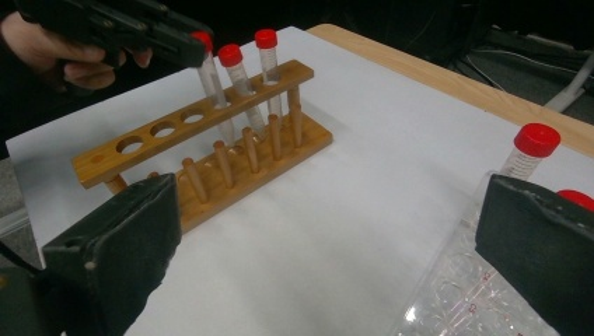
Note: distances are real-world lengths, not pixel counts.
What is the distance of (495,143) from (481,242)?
1.091 feet

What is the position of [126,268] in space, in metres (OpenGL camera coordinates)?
(-0.035, -0.021, -0.063)

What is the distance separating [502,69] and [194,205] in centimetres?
187.9

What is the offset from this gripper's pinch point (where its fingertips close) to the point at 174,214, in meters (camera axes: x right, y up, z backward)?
(-0.041, -0.006, 0.031)

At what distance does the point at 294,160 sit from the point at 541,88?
5.578 feet

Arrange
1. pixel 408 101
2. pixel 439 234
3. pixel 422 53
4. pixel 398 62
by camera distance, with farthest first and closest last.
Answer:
pixel 422 53, pixel 398 62, pixel 408 101, pixel 439 234

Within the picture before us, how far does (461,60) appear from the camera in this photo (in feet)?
5.38

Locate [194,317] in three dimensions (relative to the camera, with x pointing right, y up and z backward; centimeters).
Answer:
(-8.1, -11.9, -24.1)

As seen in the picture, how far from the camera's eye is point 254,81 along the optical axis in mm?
318

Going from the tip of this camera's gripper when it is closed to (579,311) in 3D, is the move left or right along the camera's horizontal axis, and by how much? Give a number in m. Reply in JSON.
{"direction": "right", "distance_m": 0.046}

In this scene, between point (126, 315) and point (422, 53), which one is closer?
point (126, 315)

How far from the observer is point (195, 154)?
37.3 cm

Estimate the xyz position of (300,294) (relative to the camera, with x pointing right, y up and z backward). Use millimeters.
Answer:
(3, -104, -250)

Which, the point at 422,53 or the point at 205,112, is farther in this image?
the point at 422,53

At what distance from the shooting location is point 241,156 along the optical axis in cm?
34.1

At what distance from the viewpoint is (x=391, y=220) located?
0.29 metres

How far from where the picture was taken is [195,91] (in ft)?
1.55

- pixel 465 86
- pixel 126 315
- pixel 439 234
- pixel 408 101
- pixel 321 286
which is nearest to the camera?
pixel 126 315

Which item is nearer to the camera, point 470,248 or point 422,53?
point 470,248

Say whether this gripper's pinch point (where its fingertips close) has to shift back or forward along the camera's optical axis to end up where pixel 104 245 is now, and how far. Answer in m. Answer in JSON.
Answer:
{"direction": "back", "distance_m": 0.056}

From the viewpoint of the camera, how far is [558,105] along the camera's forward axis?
4.399ft

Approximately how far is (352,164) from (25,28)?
0.31 m

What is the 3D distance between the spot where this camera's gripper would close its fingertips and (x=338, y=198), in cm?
20.7

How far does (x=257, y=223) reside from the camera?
299 millimetres

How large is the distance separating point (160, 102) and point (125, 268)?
44.4 centimetres

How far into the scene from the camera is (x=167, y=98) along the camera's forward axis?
1.519 ft

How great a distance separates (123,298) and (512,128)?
1.448ft
